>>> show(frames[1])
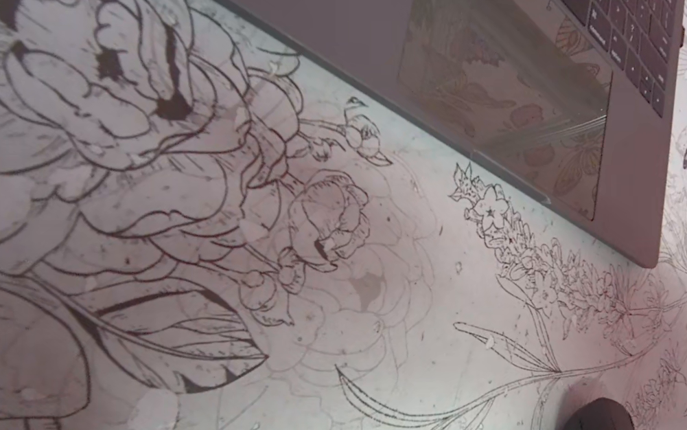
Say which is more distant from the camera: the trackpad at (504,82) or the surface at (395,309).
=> the trackpad at (504,82)
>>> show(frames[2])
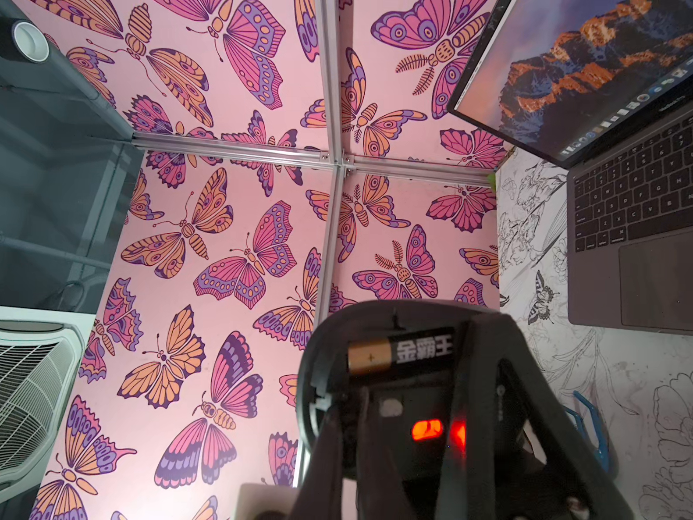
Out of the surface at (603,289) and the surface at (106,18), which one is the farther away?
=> the surface at (106,18)
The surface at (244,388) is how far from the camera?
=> 673 mm
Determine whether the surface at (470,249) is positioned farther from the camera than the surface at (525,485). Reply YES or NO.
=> YES
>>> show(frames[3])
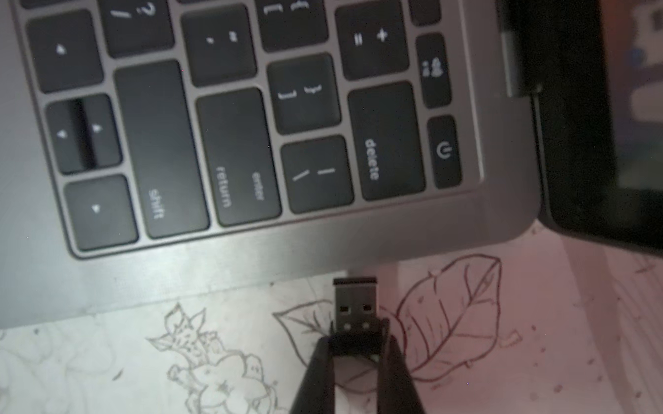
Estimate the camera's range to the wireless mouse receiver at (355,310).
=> 97 mm
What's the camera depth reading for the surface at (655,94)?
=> 56 mm
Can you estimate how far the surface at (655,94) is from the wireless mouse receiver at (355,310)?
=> 81 mm
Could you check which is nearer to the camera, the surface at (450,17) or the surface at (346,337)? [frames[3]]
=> the surface at (450,17)
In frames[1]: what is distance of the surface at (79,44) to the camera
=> 129 mm
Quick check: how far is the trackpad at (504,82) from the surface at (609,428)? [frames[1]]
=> 167 mm
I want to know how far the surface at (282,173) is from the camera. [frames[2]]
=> 788 mm
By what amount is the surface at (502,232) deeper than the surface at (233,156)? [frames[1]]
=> 58 mm
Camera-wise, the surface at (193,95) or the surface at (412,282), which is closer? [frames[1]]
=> the surface at (193,95)
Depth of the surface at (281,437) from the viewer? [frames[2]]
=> 648 mm
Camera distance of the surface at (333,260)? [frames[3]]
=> 89 mm
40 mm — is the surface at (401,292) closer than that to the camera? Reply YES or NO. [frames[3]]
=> NO
